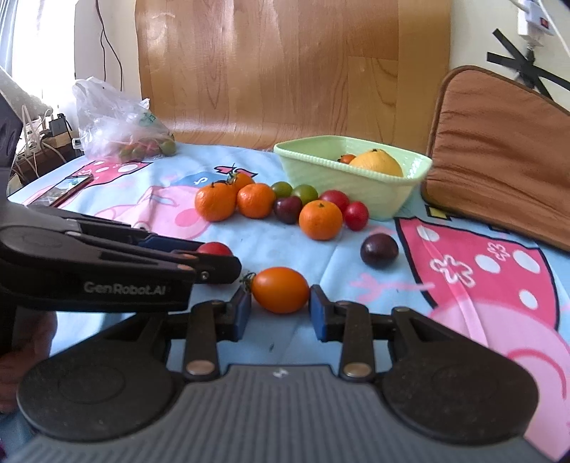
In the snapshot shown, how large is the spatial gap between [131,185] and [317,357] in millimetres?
350

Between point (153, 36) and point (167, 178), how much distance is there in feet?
1.663

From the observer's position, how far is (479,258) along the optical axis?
205 mm

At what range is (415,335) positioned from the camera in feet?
0.221

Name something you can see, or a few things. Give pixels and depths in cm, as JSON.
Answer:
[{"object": "orange tomato", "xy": [280, 290], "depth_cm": 13.4}]

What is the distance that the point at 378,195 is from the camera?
0.245 metres

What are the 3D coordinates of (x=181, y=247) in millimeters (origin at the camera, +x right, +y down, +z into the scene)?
(-67, 13, 176)

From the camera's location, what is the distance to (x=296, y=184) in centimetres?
31.5

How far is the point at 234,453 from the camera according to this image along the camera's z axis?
0.033 metres

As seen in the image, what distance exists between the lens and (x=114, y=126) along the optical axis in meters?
0.429

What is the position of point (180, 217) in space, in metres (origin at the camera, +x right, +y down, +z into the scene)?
(-0.103, -0.012, 0.269)

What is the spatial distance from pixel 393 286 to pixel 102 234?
205mm

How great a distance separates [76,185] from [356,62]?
20.81 inches

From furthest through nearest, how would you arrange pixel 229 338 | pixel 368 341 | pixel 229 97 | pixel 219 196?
pixel 229 97 > pixel 219 196 > pixel 229 338 > pixel 368 341

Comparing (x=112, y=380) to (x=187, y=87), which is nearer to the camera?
(x=112, y=380)

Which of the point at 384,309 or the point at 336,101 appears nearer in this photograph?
the point at 384,309

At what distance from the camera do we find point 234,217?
267 mm

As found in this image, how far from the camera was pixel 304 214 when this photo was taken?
0.231 meters
